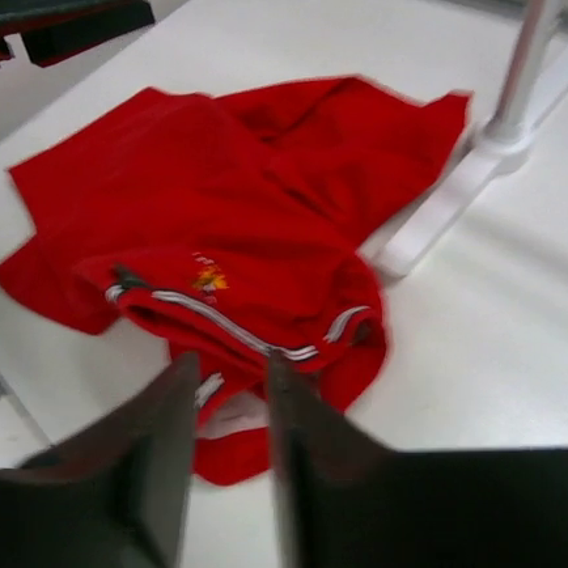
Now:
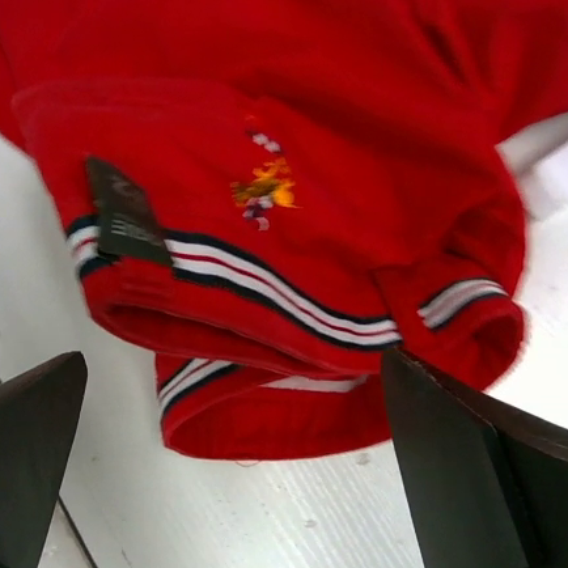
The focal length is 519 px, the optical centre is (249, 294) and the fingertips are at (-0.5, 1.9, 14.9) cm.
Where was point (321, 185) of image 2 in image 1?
[247, 280]
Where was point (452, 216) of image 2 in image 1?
[328, 279]
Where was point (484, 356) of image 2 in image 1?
[371, 353]
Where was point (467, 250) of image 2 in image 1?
[348, 297]
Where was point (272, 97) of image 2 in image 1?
[209, 246]
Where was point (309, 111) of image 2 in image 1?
[235, 249]
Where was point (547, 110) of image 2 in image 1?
[377, 214]
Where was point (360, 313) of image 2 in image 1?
[290, 344]
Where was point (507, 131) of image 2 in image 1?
[361, 233]
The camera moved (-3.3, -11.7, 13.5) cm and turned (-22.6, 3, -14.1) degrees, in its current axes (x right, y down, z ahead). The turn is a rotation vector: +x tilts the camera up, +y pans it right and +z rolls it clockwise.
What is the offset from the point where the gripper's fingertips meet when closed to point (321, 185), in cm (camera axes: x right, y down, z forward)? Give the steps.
Match in image 1: (247, 280)
Lens distortion: small
Without the rotation = (247, 280) rotated by (22.6, -3, 14.1) degrees = (249, 60)
Disparity in y = 60 − 185 = -125 px
Pixels from centre = 60 − 294 = -234 px
Depth = (focal length × move down − pixels from centre × move ahead) ÷ disparity = (519 × (-11.7) − (-234) × 13.5) ÷ (-125) = (-6072.3 − (-3159)) ÷ (-125) = -2913.3 ÷ (-125) = 23.3 cm
Right of the camera = (x − centre x) × depth ÷ focal length = (321 − 249) × 23.3 ÷ 519 = 3.2 cm
Down from the camera = (y − centre y) × depth ÷ focal length = (185 − 294) × 23.3 ÷ 519 = -4.9 cm
From the fingertips = (right, down, depth) − fingertips = (3.2, -4.9, 23.3) − (-0.5, 1.9, 14.9) = (3.7, -6.8, 8.4) cm
Between the fingers? no
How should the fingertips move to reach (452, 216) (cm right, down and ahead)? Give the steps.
Match in image 1: (328, 279)
Lens distortion: small
Without the rotation = (328, 279) rotated by (22.6, -3, 14.1) degrees = (334, 82)
Disparity in y = 82 − 216 = -134 px
Pixels from centre = 82 − 294 = -212 px
Depth = (focal length × move down − pixels from centre × move ahead) ÷ disparity = (519 × (-11.7) − (-212) × 13.5) ÷ (-134) = (-6072.3 − (-2862)) ÷ (-134) = -3210.3 ÷ (-134) = 24.0 cm
Right of the camera = (x − centre x) × depth ÷ focal length = (452 − 249) × 24.0 ÷ 519 = 9.4 cm
Down from the camera = (y − centre y) × depth ÷ focal length = (216 − 294) × 24.0 ÷ 519 = -3.6 cm
From the fingertips = (right, down, depth) − fingertips = (9.4, -3.6, 24.0) − (-0.5, 1.9, 14.9) = (9.9, -5.5, 9.1) cm
Between the fingers? no
